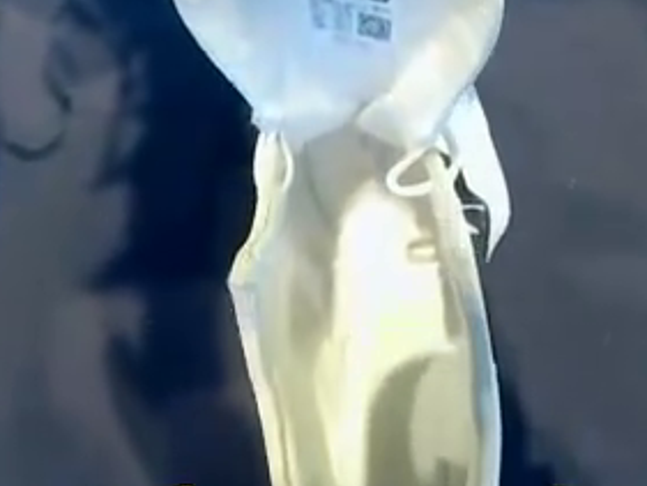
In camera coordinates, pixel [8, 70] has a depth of 0.371 m.
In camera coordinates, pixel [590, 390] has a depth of 0.196 m.
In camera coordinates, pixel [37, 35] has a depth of 0.372 m.
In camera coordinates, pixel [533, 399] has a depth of 0.202 m.
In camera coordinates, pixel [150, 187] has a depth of 0.284 m.
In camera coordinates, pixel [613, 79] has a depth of 0.235 m.
